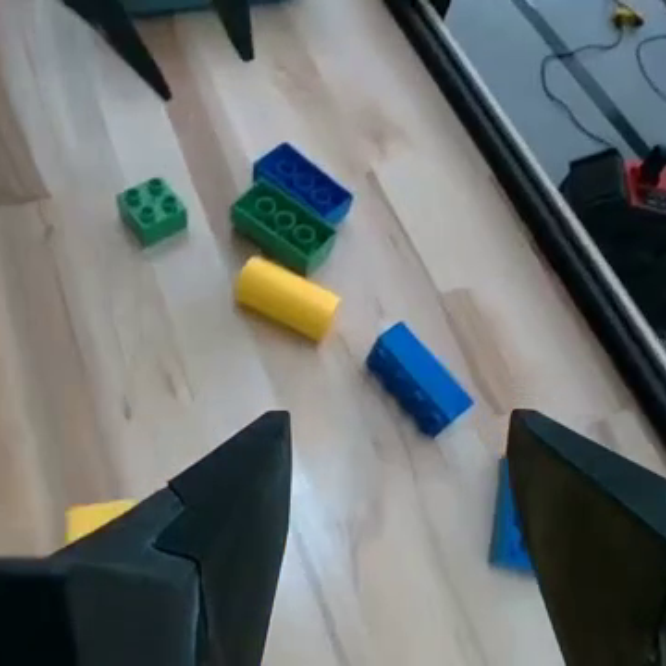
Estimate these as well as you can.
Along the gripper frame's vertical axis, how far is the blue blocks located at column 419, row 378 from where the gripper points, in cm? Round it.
Down by 9cm

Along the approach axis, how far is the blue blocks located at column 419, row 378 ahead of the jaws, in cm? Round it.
22cm

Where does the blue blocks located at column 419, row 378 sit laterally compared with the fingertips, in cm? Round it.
Right by 3cm

